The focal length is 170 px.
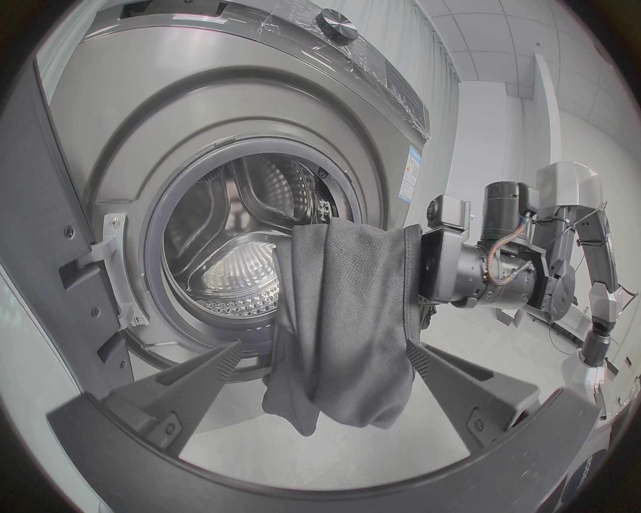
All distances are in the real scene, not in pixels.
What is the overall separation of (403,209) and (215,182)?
17.92 inches

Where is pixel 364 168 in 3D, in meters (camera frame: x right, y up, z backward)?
(0.072, 0.143, -0.258)

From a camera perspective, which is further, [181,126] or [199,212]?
[199,212]

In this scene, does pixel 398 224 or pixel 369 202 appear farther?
pixel 398 224

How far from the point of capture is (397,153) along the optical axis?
27.6 centimetres

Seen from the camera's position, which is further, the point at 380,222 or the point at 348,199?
the point at 380,222

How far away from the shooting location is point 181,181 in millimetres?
128

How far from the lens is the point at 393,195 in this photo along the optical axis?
31.6 cm

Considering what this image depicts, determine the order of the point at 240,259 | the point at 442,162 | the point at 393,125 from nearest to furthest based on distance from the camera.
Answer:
the point at 393,125
the point at 240,259
the point at 442,162

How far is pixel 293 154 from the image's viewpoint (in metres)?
0.181

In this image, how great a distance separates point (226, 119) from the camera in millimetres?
132

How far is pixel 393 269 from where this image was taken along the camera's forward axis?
13.9cm

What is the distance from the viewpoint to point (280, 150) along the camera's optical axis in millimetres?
172

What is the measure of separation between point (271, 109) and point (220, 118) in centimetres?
5.6

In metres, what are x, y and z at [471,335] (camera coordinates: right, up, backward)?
(1.050, -0.550, -0.893)

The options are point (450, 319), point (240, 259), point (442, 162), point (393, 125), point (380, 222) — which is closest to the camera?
point (393, 125)

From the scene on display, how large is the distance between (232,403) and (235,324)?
18.7 cm

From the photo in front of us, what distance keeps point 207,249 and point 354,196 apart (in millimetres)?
404

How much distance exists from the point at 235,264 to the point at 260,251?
8.7 cm

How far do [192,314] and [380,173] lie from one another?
39.1cm

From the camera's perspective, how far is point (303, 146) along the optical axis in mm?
184

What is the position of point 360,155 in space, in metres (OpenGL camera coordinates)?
(0.063, 0.157, -0.243)

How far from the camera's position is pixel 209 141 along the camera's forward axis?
13.2cm
